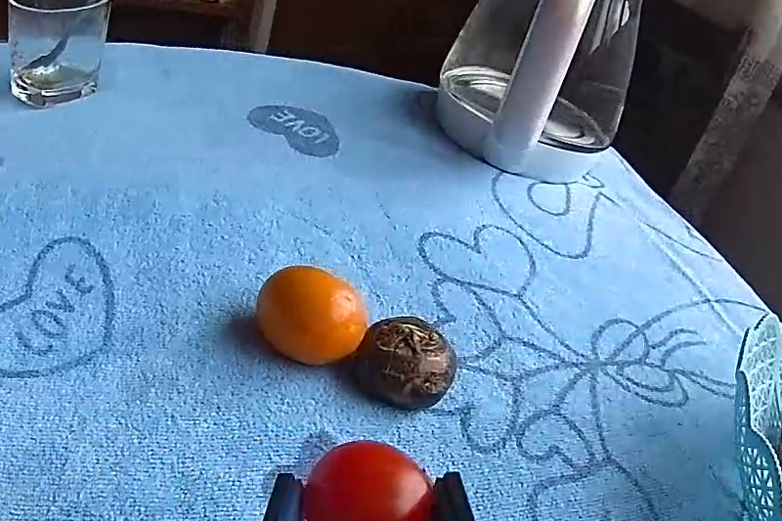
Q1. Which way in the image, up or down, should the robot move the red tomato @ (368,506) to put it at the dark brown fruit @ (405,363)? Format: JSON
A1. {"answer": "up"}

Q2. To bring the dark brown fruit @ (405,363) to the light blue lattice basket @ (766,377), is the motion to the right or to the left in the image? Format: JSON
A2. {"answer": "right"}

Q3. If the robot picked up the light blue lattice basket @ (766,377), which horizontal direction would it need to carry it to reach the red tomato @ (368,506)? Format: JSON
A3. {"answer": "left"}

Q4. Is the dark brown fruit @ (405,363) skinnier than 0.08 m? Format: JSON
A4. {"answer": true}

